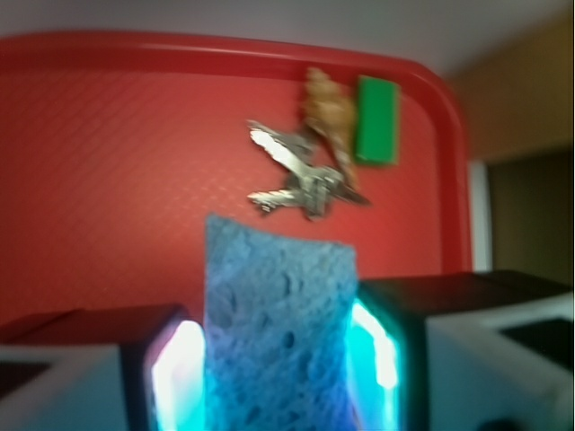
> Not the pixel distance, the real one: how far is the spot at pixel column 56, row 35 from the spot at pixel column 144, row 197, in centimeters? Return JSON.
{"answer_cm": 10.9}
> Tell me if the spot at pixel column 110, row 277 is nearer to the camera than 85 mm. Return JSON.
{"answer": false}
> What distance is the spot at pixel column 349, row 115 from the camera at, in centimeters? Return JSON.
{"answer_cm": 19.4}
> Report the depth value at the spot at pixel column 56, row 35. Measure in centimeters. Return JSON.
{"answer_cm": 15.8}
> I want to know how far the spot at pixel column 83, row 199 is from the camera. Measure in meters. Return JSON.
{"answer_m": 0.173}
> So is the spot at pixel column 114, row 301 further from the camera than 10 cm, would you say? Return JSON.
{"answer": true}
